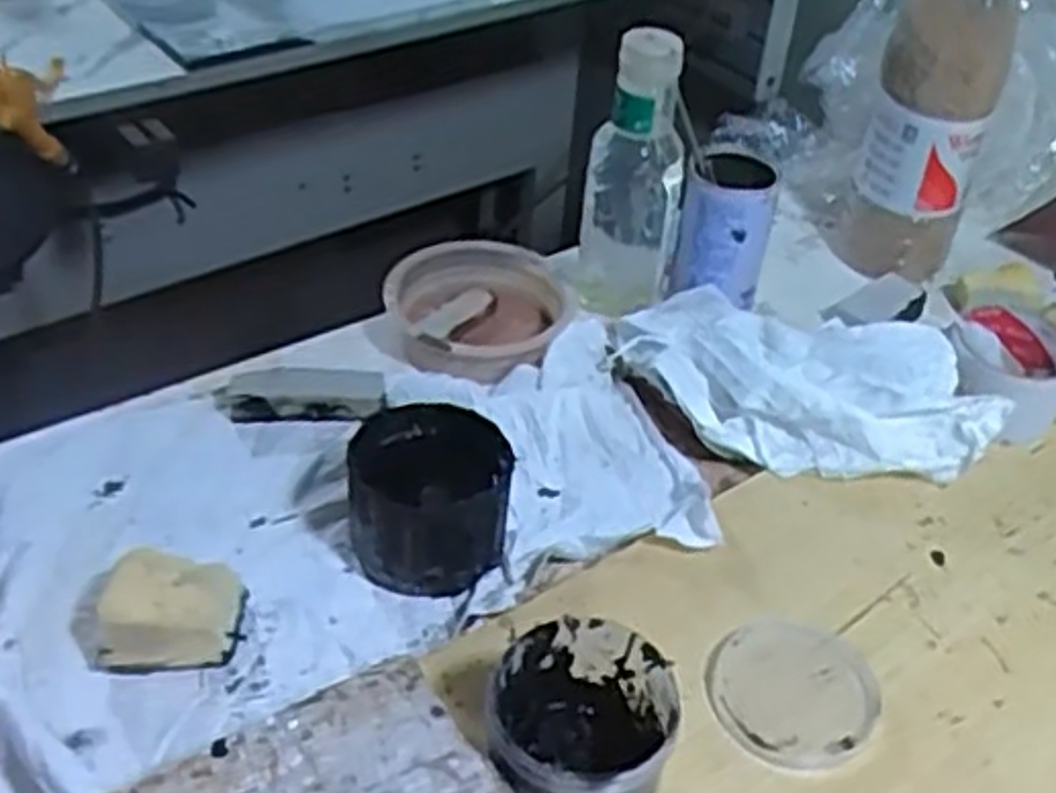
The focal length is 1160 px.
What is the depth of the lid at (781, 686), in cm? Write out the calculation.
Edge pixels: (706, 695), (879, 695)
Actual span ~ 8.8 cm
Apparent span = 879 - 706 = 173 px
Distance from the camera = focal length * actual span / apparent span = 1160 * 8.8 / 173 = 59.0 cm
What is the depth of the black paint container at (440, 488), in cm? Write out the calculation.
Edge pixels: (429, 402), (429, 597)
Actual span ~ 10.8 cm
Apparent span = 597 - 402 = 195 px
Distance from the camera = focal length * actual span / apparent span = 1160 * 10.8 / 195 = 64.2 cm
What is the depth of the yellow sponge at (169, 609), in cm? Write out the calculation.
Edge pixels: (94, 609), (243, 609)
Actual span ~ 7.4 cm
Apparent span = 243 - 94 = 149 px
Distance from the camera = focal length * actual span / apparent span = 1160 * 7.4 / 149 = 57.6 cm
